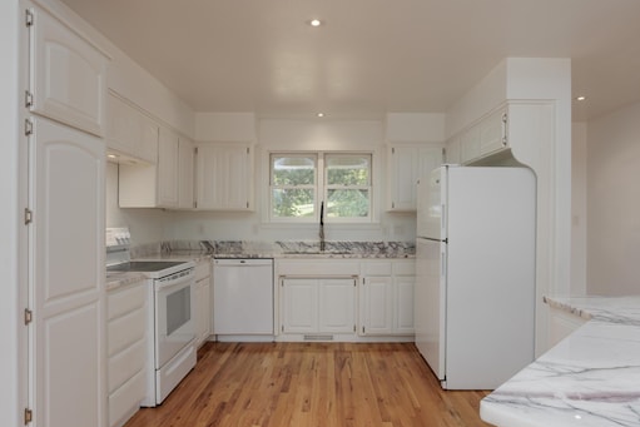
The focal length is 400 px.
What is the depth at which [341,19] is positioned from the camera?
2280 millimetres

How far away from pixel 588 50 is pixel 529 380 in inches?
106

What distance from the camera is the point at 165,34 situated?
8.21 ft

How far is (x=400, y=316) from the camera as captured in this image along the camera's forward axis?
12.8 ft

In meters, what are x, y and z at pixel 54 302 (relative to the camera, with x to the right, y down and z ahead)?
(-1.08, 0.36, 1.64)

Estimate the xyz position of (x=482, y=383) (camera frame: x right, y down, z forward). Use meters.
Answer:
(1.19, 1.25, 2.85)

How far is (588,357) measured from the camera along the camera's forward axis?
90 cm

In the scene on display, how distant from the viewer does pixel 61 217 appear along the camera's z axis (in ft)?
5.57

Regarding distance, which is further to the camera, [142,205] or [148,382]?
[142,205]

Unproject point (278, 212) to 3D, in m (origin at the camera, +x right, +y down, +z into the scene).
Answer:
(-0.47, -0.01, 4.62)

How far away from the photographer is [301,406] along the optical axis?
8.47ft

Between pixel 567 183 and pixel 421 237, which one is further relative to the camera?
pixel 421 237

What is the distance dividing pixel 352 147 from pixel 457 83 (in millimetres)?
1478

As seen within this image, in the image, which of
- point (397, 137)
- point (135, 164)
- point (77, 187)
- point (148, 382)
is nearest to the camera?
point (77, 187)

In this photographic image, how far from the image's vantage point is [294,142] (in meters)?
4.50

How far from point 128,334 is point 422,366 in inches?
89.9

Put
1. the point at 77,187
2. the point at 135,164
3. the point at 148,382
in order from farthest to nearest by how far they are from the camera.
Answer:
the point at 135,164 → the point at 148,382 → the point at 77,187

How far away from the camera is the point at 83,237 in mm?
1841

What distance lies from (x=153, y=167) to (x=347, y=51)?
1790 mm

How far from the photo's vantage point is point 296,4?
84.6 inches

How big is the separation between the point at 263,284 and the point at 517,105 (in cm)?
271

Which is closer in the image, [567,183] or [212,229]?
[567,183]

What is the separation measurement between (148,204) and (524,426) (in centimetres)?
317
